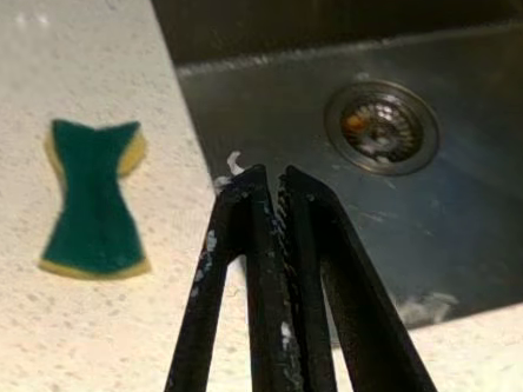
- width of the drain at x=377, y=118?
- Looks like 11.1 cm.
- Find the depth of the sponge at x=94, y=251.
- 39.5 cm from the camera.
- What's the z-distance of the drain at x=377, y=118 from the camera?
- Approximately 76.0 cm.
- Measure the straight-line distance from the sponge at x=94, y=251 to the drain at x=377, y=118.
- approx 44.5 cm
